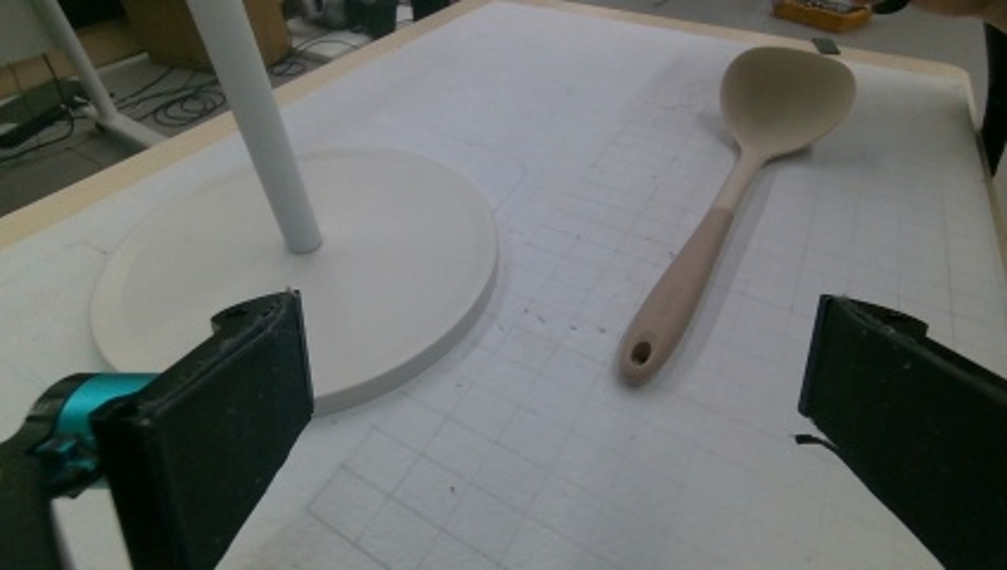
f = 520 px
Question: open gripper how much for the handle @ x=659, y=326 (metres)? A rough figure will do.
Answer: 0.02

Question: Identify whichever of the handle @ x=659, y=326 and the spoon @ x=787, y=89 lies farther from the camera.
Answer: spoon

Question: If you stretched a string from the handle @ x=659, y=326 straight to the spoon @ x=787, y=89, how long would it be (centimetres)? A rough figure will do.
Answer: 25

